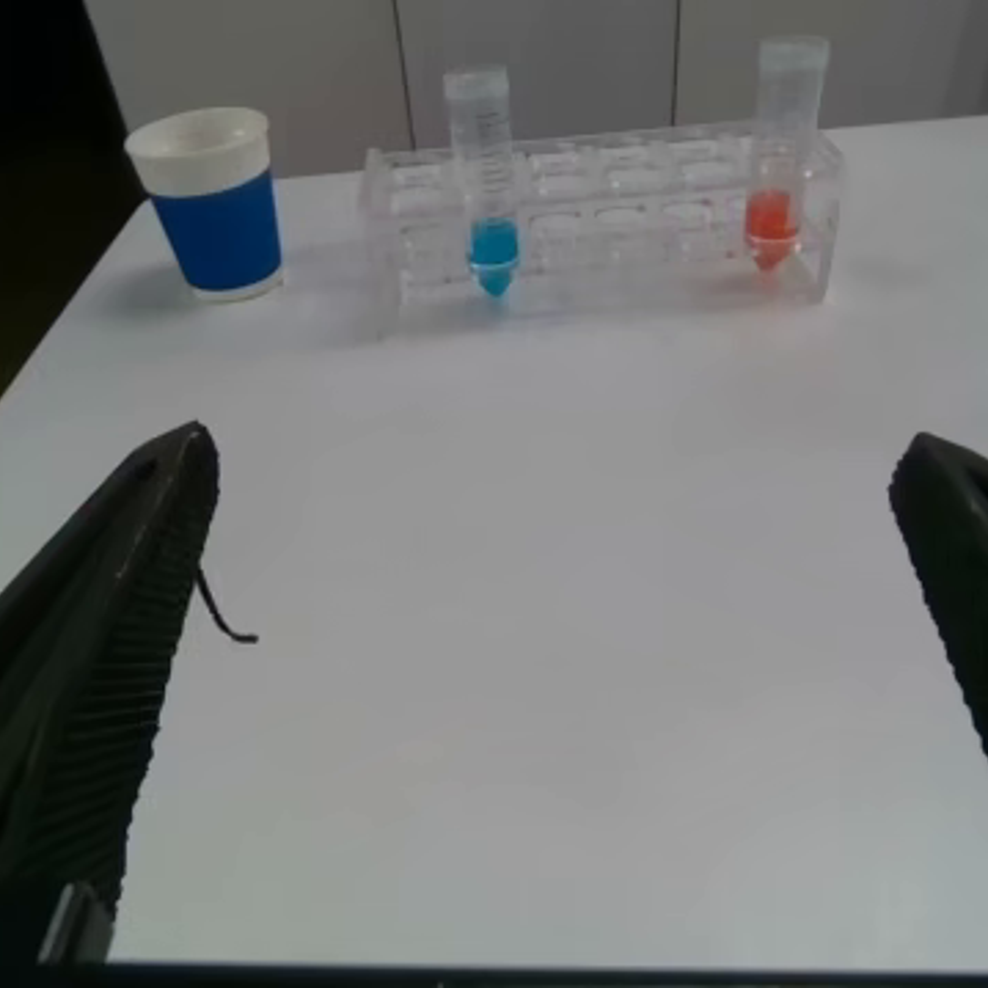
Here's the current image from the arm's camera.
Operator: What is the length of the blue-and-white paper cup at its widest or tallest, whichever is longer in mm?
Robot: approx. 107 millimetres
Operator: From this photo, how wide is the blue-and-white paper cup in mm?
Robot: approx. 63 millimetres
Operator: How far back from the lens is the blue-and-white paper cup in mm?
Robot: approx. 503 millimetres
